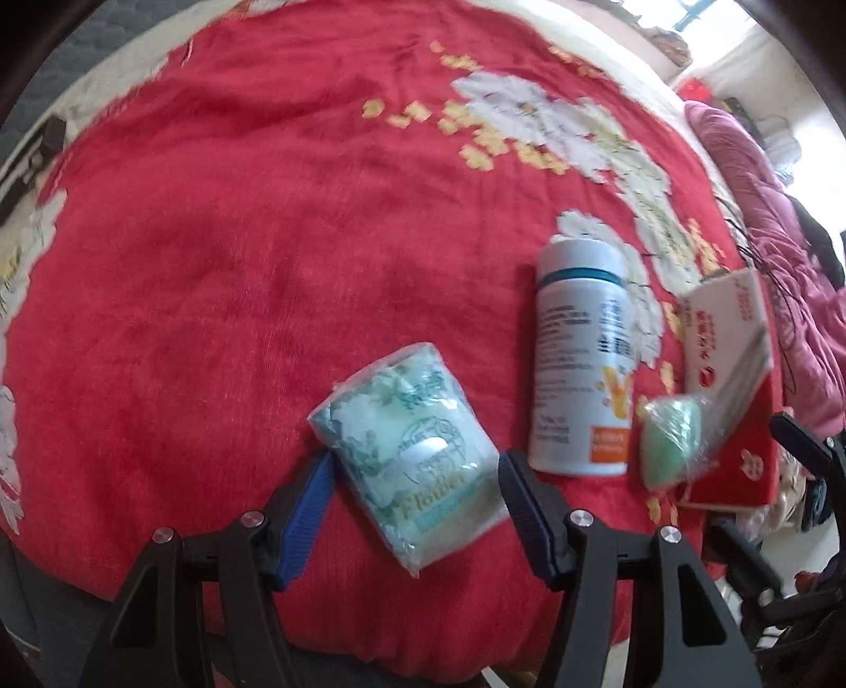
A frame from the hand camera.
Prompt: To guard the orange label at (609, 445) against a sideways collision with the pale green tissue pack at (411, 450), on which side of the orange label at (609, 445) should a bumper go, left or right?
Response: left

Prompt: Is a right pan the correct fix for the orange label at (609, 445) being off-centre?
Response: yes

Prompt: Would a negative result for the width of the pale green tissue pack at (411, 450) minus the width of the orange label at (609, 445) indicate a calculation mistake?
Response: yes

